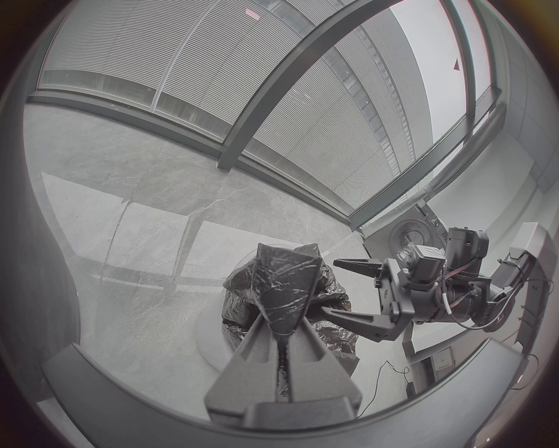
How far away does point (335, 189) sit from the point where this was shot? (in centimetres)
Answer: 116.5 centimetres
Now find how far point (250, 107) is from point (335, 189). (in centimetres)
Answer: 88.0 centimetres
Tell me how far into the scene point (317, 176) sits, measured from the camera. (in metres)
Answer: 1.008 metres
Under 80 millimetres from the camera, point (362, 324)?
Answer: no
